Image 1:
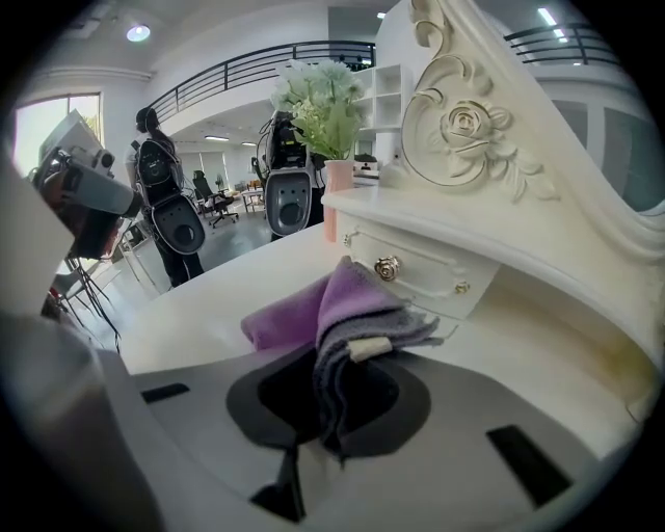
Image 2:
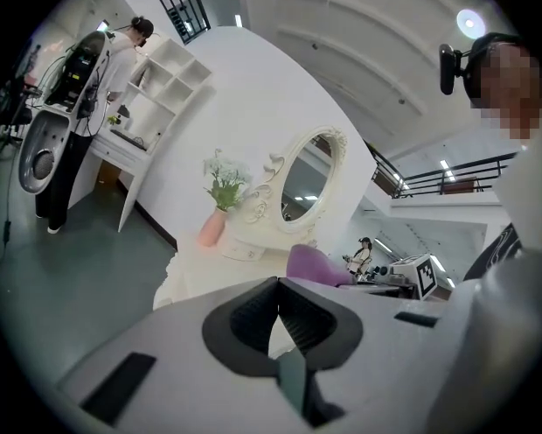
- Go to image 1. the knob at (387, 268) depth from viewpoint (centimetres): 13.4
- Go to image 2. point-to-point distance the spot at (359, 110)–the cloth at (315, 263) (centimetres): 592.3
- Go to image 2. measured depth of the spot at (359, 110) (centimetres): 337.7
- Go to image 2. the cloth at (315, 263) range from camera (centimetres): 18.4
